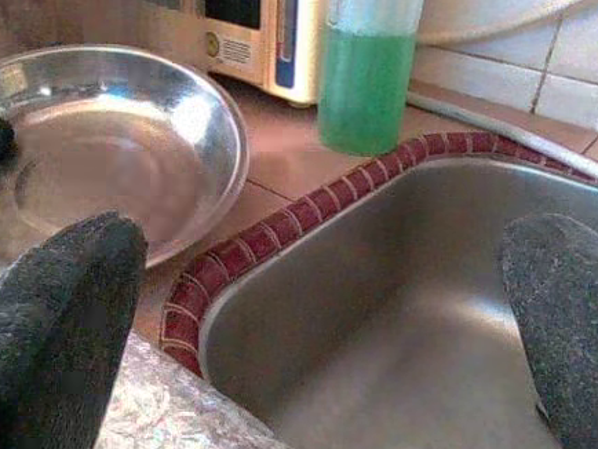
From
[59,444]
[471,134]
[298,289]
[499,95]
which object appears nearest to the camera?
[59,444]

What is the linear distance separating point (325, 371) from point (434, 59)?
0.296m

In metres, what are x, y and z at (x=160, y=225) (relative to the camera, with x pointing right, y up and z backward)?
(-0.069, 0.000, -0.275)

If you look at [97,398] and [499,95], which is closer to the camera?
[97,398]

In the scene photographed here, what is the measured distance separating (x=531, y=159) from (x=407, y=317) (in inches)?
5.85

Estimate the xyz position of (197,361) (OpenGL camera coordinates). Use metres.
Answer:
(-0.042, -0.057, -0.231)

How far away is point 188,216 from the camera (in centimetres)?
27.7

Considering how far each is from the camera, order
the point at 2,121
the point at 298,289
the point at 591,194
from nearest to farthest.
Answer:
1. the point at 2,121
2. the point at 298,289
3. the point at 591,194

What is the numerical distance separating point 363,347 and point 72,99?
0.848 ft

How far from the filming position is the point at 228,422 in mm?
171

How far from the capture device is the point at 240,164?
27.2cm

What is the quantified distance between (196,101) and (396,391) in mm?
239

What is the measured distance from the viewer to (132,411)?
6.77 inches

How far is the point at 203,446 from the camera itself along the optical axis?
6.42 inches

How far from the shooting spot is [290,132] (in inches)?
15.76

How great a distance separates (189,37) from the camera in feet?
1.372

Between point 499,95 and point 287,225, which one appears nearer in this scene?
point 287,225

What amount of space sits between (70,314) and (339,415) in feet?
1.089

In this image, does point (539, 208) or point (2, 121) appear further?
point (539, 208)

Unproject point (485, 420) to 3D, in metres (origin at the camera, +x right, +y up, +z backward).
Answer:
(0.125, -0.132, -0.379)

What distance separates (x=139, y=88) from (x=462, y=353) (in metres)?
0.297

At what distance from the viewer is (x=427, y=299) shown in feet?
1.443

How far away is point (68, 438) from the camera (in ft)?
0.225
